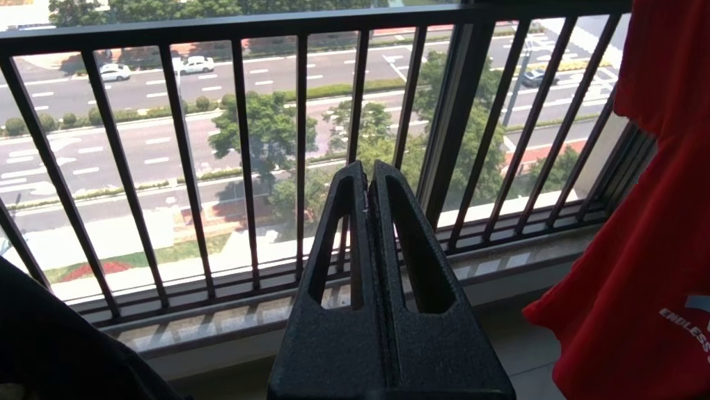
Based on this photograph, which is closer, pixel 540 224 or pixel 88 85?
pixel 88 85

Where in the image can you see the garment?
[696,183]

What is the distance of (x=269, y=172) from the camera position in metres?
1.069

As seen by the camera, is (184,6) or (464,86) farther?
(464,86)

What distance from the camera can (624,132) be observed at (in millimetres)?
1452

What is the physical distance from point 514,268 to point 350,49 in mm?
883

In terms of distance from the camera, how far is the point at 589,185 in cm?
157.5

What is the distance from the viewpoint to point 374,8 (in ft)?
2.795

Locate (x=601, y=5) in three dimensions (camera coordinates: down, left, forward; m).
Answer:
(-0.421, -0.531, 1.003)

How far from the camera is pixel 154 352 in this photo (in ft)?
3.794

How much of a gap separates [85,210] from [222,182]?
30.6 cm

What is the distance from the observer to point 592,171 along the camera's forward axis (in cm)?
153.3

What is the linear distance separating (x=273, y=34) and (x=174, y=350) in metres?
0.857

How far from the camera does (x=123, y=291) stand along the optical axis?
3.833 feet

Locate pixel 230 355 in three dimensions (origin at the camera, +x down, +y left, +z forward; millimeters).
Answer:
(435, 353, 1254)

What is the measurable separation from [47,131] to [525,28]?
1.022 metres

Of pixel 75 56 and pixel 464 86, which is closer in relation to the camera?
pixel 75 56

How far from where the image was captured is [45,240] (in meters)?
0.988
